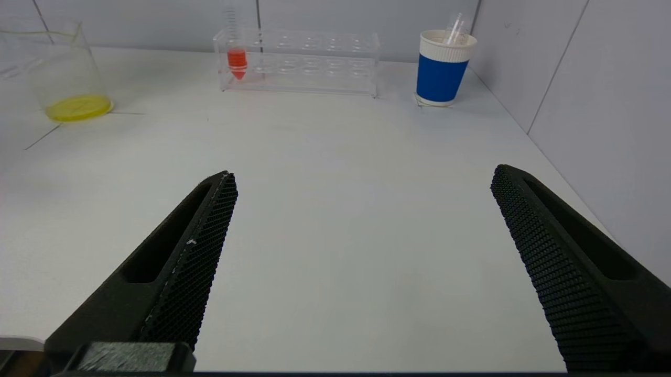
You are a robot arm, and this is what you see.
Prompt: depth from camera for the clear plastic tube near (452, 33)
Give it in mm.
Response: 495 mm

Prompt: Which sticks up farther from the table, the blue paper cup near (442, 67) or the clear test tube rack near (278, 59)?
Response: the blue paper cup

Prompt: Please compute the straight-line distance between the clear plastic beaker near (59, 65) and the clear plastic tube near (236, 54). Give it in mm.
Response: 211 mm

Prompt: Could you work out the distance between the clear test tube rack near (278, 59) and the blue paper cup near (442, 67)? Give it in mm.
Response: 281 mm

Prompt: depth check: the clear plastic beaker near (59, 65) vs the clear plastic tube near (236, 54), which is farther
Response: the clear plastic tube

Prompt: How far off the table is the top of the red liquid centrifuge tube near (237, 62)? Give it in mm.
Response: 53 mm

